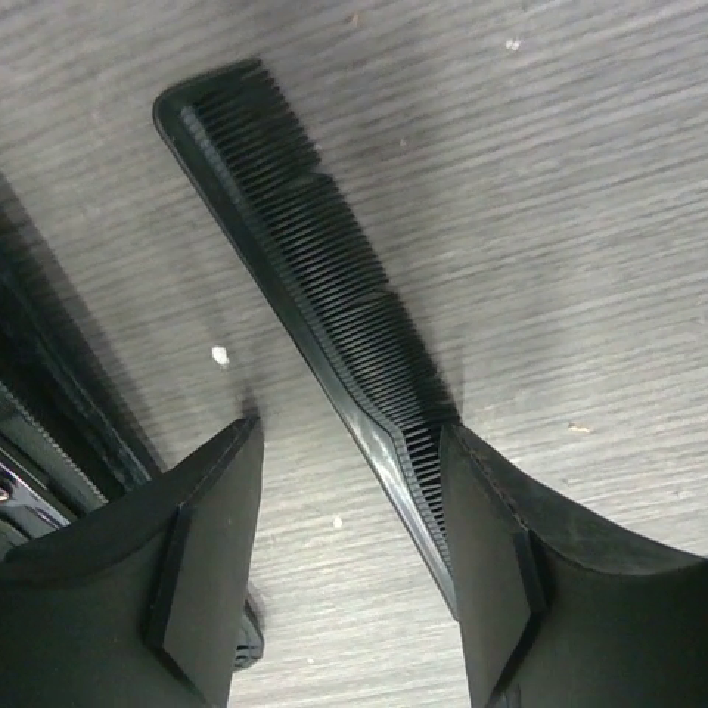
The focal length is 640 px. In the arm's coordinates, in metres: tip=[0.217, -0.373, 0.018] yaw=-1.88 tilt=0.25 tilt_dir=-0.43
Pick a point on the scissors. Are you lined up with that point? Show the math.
Scissors: at (2, 487)
Spot straight below the gripper: (346, 430)
Error right in the picture ≈ -0.078 m
Error up in the picture ≈ -0.006 m
Picture right, in the arm's axes = (cos(yaw), sin(yaw)) = (cos(-1.88), sin(-1.88)) = (-0.304, -0.953)
Picture up, in the arm's axes = (-sin(yaw), cos(yaw)) = (0.953, -0.304)
Move = error right × picture right + error up × picture up = -0.078 × (-0.304, -0.953) + (-0.006) × (0.953, -0.304) = (0.018, 0.076) m
Goal = tip + move = (0.217, -0.373) + (0.018, 0.076) = (0.235, -0.297) m
Distance to move = √(0.018² + 0.076²) = 0.078 m
Lined up (within 0.02 m)? 0.078 ≥ 0.02, so no
